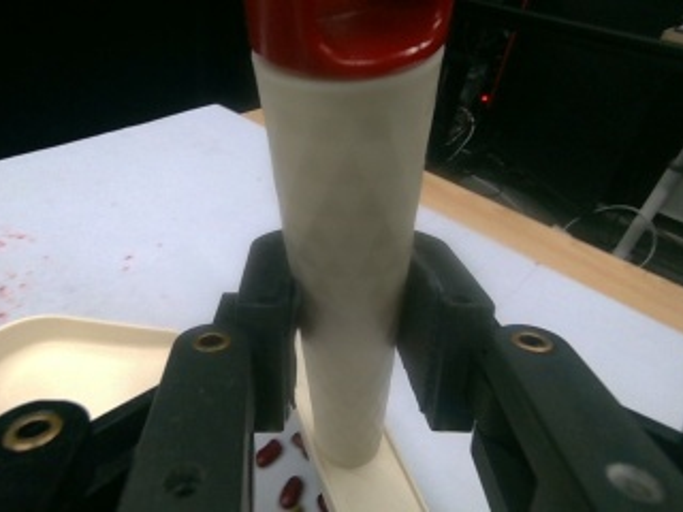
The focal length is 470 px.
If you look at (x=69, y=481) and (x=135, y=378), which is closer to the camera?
(x=69, y=481)

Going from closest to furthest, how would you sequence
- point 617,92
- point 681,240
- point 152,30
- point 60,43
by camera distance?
1. point 60,43
2. point 152,30
3. point 617,92
4. point 681,240

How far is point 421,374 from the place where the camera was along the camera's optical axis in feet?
0.274

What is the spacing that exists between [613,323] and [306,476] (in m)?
0.242

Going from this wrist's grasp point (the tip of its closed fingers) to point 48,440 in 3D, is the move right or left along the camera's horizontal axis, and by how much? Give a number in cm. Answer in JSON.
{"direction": "left", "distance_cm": 3.6}

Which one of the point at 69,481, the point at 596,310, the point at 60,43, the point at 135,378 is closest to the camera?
the point at 69,481

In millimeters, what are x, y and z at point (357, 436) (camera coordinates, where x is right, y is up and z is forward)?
(4, -48, 125)

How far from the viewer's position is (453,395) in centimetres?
8.1

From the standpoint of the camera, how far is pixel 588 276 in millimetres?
396

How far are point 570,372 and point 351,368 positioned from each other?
0.141 feet

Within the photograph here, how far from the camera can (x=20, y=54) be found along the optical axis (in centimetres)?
86.4

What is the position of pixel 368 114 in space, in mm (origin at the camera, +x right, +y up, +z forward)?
(3, 19, 61)

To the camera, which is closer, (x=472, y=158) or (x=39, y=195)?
(x=39, y=195)

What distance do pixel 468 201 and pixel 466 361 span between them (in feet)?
1.341

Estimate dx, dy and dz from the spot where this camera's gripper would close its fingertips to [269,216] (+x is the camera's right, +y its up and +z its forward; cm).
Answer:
(-5.9, 3.8, 26.1)

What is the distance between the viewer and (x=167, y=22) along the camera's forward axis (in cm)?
111.6

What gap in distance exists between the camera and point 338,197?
0.230 ft

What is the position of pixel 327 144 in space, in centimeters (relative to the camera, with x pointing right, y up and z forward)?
(-0.2, 1.5, 6.4)

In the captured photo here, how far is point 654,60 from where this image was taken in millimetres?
876

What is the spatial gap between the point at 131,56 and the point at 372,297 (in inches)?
47.72

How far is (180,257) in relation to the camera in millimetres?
318

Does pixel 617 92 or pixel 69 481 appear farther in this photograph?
pixel 617 92

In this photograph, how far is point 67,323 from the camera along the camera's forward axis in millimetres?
242

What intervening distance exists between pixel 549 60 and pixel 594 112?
24.3 centimetres

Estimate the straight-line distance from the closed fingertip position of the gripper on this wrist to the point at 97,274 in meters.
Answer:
0.240

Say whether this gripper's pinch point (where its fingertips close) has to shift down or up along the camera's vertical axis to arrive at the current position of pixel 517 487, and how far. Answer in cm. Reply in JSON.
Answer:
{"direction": "down", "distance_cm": 2.6}

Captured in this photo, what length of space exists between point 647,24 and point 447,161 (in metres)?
0.705
